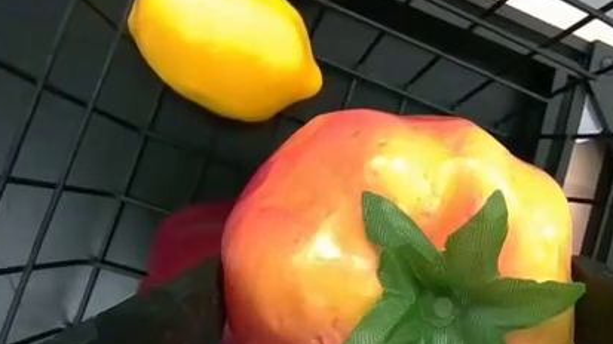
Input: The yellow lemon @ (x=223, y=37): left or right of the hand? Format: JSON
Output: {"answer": "left"}
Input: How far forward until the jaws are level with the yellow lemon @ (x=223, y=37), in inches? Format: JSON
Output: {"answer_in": 3.1}
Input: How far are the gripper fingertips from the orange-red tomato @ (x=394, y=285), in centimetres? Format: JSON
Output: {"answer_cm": 2.3}
